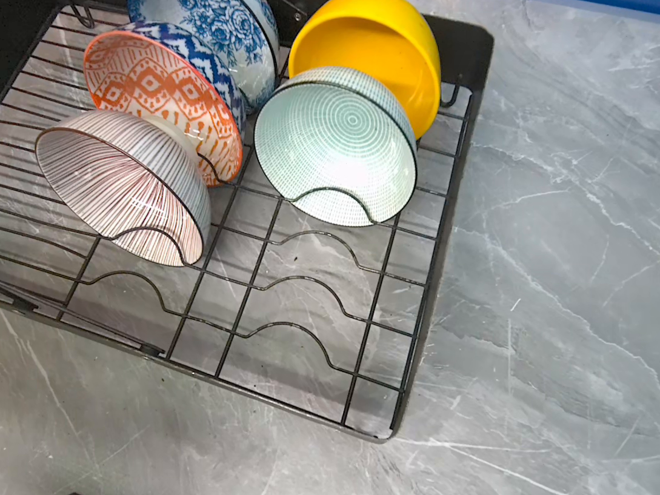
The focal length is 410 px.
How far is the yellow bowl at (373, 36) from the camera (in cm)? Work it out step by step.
Real size ≈ 9.4 cm
Opposite edges: (309, 20), (440, 82)
Apparent size = √((440 − 309)² + (82 − 20)²) = 145 px
Distance from the camera = focal length × real size / apparent size = 410 × 9.4 / 145 = 26.6 cm
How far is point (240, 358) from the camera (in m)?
0.305
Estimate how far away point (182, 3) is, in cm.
33.6
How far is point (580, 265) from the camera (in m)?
0.312
